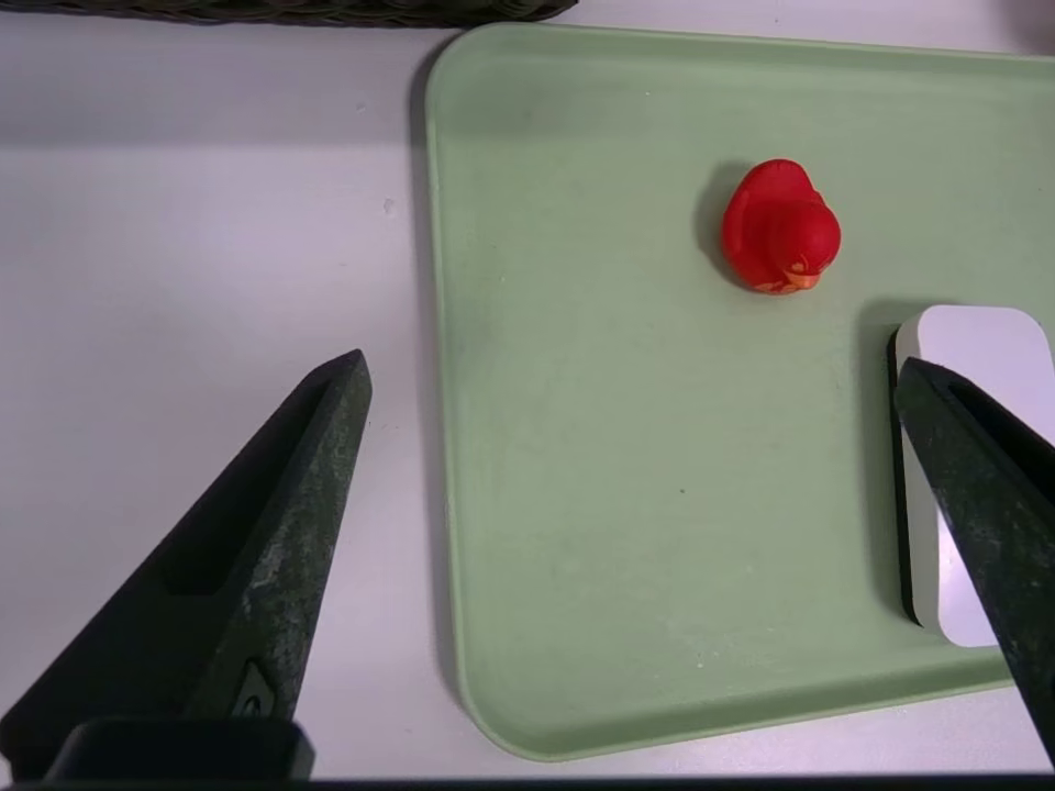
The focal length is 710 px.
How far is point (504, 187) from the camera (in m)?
0.270
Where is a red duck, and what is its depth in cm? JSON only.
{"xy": [781, 229], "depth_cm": 25.4}
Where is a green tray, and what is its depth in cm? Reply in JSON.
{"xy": [591, 494], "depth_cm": 26.2}
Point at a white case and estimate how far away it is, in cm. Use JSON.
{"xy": [987, 363], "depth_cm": 27.2}
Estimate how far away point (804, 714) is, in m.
0.266
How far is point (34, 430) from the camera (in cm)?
22.9
